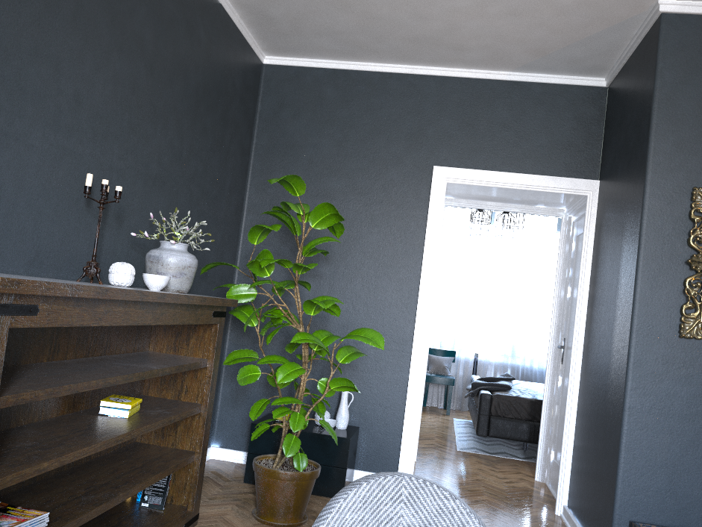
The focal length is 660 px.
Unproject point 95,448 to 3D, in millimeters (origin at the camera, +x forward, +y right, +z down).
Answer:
(2325, -901, 655)

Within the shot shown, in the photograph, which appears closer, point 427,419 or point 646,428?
point 646,428

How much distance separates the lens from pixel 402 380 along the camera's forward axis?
466cm

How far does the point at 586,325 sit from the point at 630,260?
98 centimetres

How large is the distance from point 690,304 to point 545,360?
5.74 m

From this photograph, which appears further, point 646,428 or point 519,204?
point 519,204

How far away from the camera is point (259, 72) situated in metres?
4.95

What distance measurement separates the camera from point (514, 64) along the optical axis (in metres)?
4.57

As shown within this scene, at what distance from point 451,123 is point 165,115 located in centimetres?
215

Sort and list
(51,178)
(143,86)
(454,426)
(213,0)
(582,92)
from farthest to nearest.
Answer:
(454,426)
(582,92)
(213,0)
(143,86)
(51,178)

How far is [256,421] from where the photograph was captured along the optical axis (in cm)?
433

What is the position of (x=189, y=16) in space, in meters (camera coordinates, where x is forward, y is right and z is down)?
(3.62, -0.88, -1.36)

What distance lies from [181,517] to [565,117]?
3557 millimetres

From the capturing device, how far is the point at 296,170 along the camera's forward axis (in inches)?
193

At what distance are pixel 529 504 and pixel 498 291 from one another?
15.5ft

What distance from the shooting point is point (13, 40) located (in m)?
2.25

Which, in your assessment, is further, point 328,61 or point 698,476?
point 328,61

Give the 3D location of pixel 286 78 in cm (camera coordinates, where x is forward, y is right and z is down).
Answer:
(496, -48, -139)

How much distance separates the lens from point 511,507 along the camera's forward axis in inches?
176

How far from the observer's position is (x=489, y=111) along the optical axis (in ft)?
15.6

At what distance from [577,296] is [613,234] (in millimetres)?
674

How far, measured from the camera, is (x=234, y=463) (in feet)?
15.5

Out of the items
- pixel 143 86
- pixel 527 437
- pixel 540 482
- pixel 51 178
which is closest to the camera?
pixel 51 178
